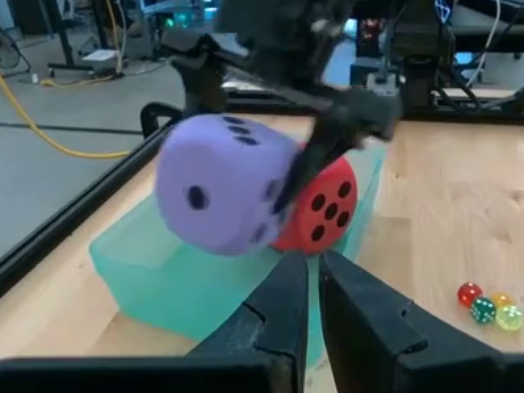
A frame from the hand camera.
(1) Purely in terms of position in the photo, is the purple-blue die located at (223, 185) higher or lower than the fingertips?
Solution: higher
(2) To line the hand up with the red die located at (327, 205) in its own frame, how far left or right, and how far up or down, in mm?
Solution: right 37 millimetres, down 81 millimetres
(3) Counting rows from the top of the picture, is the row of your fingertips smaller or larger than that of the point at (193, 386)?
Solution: smaller
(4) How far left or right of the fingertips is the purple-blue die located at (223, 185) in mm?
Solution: left 41 millimetres
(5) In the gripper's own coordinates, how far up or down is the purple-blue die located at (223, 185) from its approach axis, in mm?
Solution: down 35 millimetres
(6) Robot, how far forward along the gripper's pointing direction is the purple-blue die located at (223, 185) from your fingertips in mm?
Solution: about 160 millimetres
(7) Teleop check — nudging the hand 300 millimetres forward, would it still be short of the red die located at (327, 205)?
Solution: no
